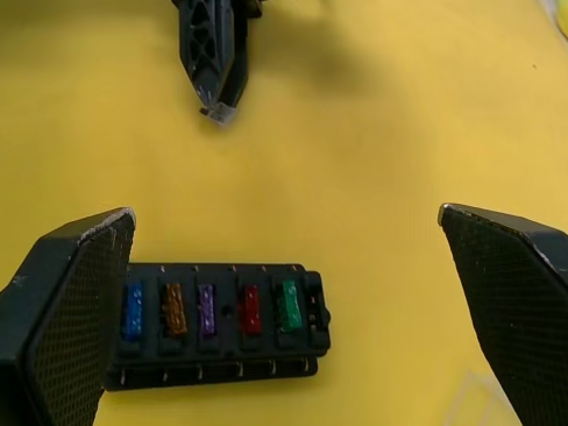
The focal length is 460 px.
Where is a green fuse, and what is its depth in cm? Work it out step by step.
Pixel: (290, 311)
Edges: (292, 281), (292, 329)
Apparent span = 329 − 281 = 48 px
Real span ≈ 2.0 cm
Depth = focal length × real span ÷ apparent span = 460 × 2.0 ÷ 48 = 19.2 cm
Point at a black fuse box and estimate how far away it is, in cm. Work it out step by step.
Pixel: (199, 322)
Edges: (217, 264), (217, 382)
Apparent span = 382 − 264 = 118 px
Real span ≈ 4.7 cm
Depth = focal length × real span ÷ apparent span = 460 × 4.7 ÷ 118 = 18.3 cm
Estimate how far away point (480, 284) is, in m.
0.088
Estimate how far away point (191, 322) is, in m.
0.177
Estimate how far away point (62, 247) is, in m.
0.073
